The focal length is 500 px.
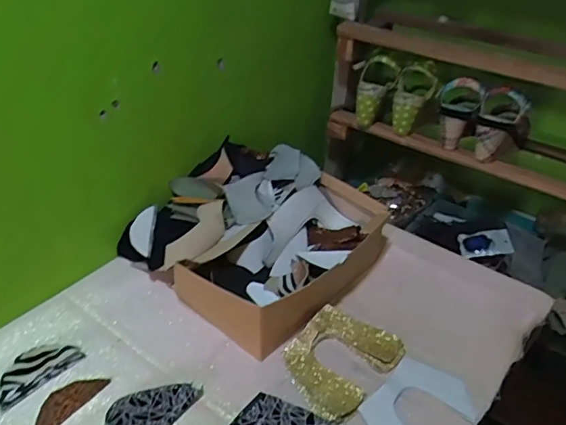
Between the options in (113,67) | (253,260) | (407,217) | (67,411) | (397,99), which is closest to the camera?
(67,411)

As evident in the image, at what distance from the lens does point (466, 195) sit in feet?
4.741

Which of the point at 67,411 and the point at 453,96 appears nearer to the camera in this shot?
the point at 67,411

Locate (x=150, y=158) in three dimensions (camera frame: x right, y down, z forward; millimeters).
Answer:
(-230, -95, 856)

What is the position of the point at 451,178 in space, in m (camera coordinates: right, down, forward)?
(0.462, -0.094, 1.396)

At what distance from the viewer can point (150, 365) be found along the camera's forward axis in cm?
69.8

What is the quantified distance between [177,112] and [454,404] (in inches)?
24.94

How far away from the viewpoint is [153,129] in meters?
0.832

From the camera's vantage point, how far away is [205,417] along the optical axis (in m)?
0.633

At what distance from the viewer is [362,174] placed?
4.589 feet

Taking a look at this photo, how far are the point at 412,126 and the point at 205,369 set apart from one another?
2.178 ft

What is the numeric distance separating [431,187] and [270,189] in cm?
71.5

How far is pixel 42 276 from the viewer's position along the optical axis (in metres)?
0.768

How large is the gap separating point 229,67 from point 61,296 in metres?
0.734

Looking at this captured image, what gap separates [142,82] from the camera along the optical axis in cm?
77.2

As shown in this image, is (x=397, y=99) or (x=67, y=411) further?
(x=397, y=99)

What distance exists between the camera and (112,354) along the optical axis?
0.713m

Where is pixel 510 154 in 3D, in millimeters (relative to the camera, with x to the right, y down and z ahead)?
(480, -123, 1081)

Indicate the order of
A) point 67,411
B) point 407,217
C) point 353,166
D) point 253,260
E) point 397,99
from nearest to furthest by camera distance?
point 67,411 → point 253,260 → point 397,99 → point 407,217 → point 353,166

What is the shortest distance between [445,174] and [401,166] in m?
0.121

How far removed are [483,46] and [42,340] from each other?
100.3 centimetres

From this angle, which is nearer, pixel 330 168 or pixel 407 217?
pixel 407 217

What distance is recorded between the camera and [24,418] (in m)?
0.608
